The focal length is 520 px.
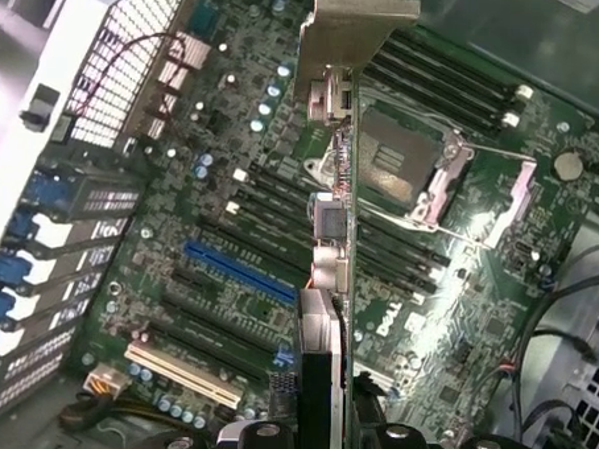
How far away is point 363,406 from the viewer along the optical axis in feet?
0.422

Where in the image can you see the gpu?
[326, 307]

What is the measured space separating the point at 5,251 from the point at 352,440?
0.206 metres

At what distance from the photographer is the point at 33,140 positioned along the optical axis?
213mm

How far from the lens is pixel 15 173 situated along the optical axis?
0.213 meters

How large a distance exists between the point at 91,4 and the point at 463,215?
0.265m

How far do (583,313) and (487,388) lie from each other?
0.302 feet

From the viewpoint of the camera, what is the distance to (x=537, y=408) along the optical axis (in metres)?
0.353

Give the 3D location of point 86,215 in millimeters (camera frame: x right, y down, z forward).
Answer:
(-115, -5, 279)

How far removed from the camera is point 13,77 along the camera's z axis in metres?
0.376

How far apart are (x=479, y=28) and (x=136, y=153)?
0.236m

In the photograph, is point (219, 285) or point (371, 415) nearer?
point (371, 415)

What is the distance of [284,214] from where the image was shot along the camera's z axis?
1.189 feet

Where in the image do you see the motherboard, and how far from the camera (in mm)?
(209, 173), 362 mm

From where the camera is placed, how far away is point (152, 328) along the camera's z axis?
1.188 feet

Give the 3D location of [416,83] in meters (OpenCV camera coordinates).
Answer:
(0.080, -0.097, 0.359)

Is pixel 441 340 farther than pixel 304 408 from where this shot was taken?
Yes

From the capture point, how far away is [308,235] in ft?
1.188
